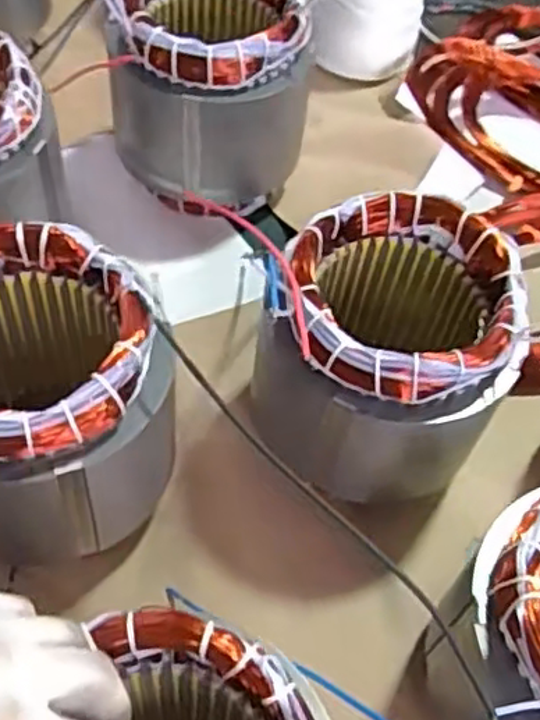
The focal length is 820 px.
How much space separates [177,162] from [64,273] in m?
0.212

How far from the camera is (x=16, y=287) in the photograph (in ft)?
1.581

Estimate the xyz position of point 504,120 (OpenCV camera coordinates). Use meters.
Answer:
(0.236, -0.240, 0.835)

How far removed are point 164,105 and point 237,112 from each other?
0.053 meters

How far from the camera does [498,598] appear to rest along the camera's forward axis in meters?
0.379

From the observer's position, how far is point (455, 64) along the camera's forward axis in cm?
83.8

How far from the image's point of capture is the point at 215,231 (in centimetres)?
70.8

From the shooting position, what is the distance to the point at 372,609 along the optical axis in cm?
51.4

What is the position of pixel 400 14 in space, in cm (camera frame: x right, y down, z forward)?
(12.6, -33.5, 80.9)

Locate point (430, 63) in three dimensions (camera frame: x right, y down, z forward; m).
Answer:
(0.164, -0.301, 0.847)

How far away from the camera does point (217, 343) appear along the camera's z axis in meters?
0.633

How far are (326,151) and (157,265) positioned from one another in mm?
212

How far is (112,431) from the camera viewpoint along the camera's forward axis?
1.382 feet

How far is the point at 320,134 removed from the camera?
77.1 cm

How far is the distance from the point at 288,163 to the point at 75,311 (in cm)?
25.7

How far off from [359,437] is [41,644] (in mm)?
223

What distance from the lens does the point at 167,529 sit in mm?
532
